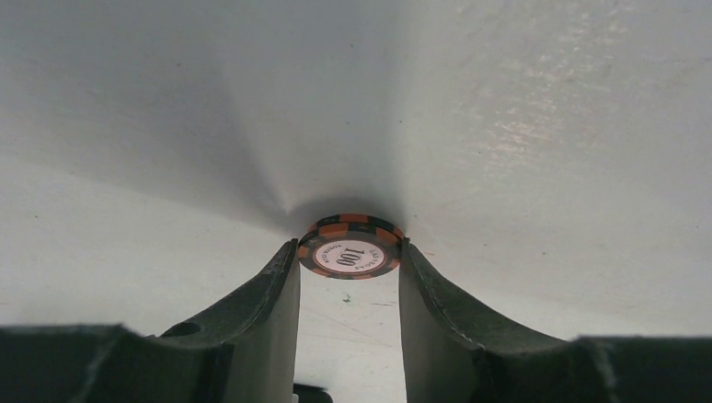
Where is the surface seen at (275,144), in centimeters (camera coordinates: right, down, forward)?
(-2.4, -1.7, 11.8)

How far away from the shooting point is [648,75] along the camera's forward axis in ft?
0.293

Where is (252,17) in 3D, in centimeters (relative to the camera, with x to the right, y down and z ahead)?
(-2.2, -4.0, 8.6)

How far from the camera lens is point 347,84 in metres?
0.098

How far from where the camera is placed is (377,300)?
204 millimetres

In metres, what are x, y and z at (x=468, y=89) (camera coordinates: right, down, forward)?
(0.027, -0.027, 0.097)

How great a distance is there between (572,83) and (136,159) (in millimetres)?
128

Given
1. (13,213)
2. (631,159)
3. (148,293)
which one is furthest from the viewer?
(148,293)

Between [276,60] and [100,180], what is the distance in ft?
0.292

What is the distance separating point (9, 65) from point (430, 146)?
113mm

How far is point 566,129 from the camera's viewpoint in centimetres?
10.4

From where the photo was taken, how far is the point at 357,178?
0.127m

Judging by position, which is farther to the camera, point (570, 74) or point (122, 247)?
point (122, 247)

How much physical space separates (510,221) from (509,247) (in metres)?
0.019

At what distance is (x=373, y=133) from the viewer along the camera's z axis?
11.1 cm

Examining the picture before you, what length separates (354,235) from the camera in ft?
0.454

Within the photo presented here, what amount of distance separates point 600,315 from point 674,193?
3.94 inches

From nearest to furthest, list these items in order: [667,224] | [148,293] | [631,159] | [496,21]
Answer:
1. [496,21]
2. [631,159]
3. [667,224]
4. [148,293]

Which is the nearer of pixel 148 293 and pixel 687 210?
pixel 687 210

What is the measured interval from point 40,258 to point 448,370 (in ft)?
0.719

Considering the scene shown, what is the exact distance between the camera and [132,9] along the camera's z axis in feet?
0.285

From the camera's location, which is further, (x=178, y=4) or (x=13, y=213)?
(x=13, y=213)

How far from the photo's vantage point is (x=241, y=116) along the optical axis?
0.360ft
